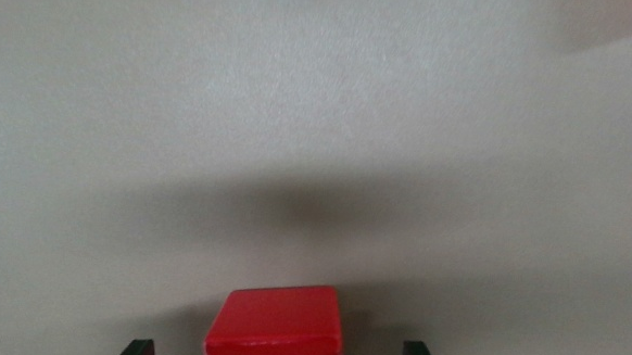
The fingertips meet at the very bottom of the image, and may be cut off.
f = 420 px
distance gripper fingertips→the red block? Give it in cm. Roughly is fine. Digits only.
2

